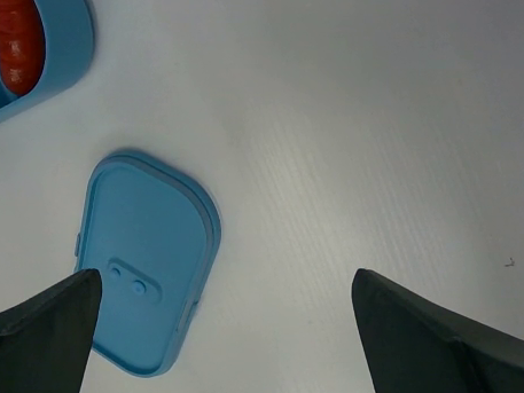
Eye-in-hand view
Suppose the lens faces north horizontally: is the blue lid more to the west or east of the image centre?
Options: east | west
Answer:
west
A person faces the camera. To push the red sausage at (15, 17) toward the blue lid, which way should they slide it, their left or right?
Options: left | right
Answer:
left
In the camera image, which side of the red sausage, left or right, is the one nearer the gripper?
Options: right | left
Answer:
right
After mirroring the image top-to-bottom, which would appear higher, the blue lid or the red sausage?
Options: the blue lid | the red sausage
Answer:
the blue lid
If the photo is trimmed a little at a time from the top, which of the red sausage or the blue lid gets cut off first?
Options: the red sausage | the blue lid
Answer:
the red sausage
